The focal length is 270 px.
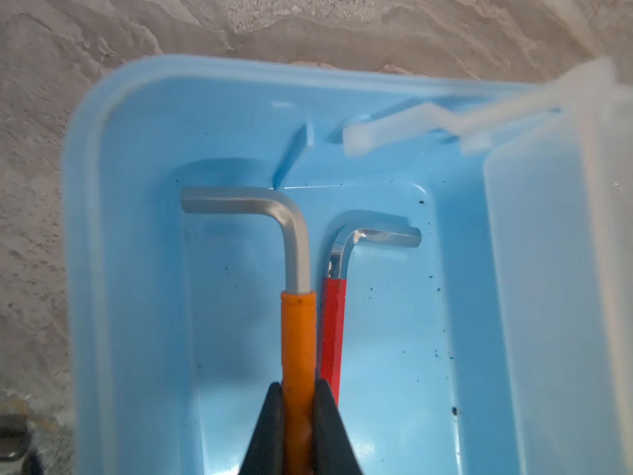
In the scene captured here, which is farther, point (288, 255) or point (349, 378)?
point (349, 378)

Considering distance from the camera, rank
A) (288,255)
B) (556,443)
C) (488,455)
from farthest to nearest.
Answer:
(488,455) > (556,443) > (288,255)

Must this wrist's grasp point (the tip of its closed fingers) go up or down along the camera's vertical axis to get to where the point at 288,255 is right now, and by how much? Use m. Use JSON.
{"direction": "up", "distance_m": 0.048}

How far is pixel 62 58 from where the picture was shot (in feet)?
0.363

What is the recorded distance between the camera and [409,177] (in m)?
0.153

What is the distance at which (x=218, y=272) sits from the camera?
12.1 cm

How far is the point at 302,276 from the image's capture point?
0.085 metres

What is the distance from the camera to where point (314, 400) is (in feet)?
0.269

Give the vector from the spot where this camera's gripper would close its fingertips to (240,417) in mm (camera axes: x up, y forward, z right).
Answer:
(-24, 26, -27)

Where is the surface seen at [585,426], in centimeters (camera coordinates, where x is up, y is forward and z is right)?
(-6.3, 10.0, 9.5)

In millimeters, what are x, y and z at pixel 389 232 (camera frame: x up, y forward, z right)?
(2, 146, 39)

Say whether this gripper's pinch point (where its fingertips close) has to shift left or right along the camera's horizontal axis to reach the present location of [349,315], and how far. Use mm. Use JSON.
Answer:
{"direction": "right", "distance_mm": 24}

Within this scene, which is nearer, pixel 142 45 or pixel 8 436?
pixel 8 436

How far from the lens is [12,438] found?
0.093m

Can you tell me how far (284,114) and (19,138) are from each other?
0.117 metres

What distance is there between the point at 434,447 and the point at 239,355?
0.118 meters

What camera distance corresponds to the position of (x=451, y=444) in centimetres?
15.1

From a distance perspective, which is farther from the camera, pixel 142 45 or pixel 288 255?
pixel 142 45

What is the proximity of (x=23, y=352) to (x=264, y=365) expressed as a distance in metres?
0.097

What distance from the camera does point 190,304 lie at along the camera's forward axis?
11.5 centimetres

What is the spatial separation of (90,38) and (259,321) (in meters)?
0.143

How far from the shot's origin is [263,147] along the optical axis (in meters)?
0.092

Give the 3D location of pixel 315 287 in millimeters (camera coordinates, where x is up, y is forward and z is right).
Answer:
(-24, 132, -1)

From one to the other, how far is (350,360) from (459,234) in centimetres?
8.5

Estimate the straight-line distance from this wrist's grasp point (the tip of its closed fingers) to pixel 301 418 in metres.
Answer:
0.013

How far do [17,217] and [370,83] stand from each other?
14.2 cm

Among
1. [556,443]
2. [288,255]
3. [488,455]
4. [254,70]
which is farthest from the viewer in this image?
[488,455]
